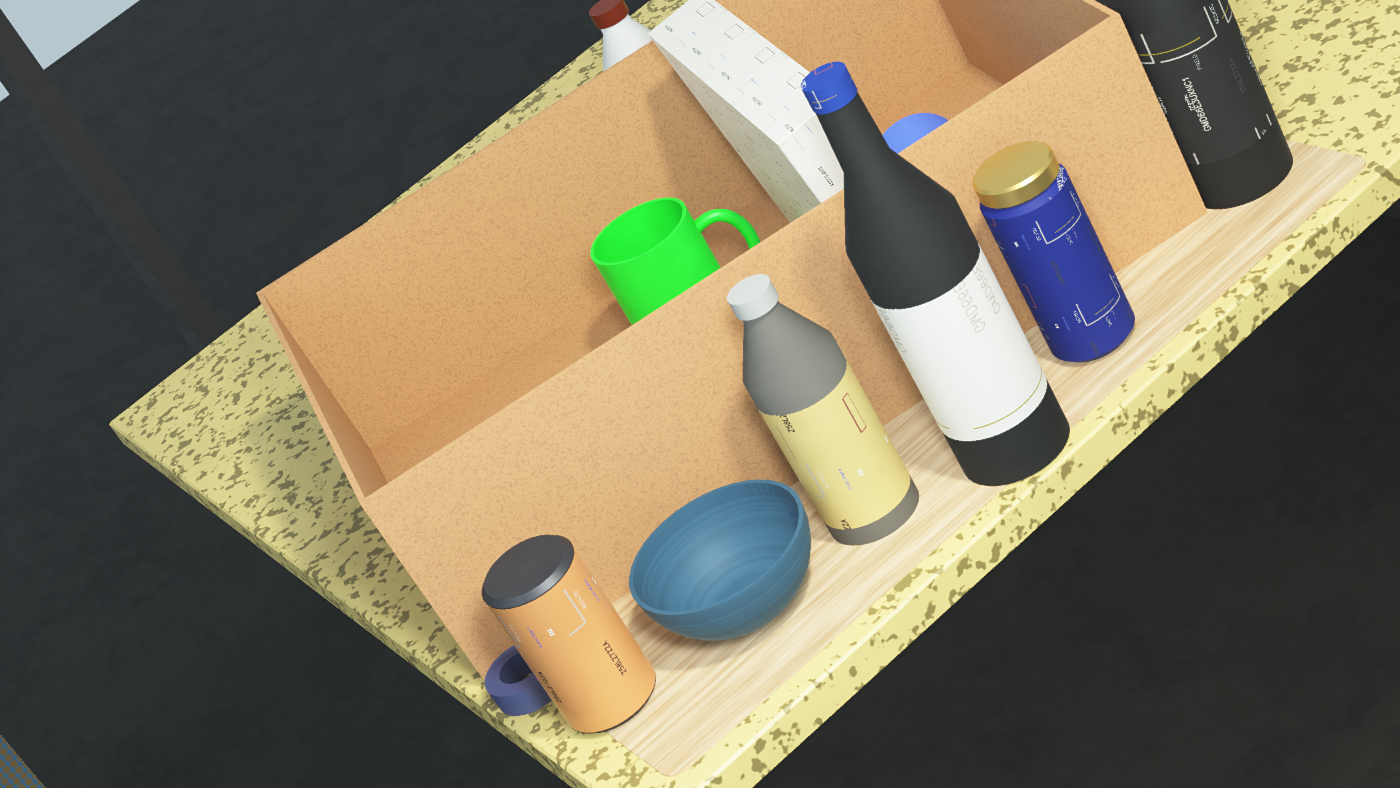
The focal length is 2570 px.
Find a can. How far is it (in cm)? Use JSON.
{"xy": [569, 633], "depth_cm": 160.5}
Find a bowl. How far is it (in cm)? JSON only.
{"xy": [724, 561], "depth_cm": 171.7}
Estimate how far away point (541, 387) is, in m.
1.683
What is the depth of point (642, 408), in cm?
171.2
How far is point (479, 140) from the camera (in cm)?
250.1
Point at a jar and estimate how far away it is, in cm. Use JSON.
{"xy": [1053, 252], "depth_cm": 166.9}
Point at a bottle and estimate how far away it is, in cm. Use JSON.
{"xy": [938, 298], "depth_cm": 158.0}
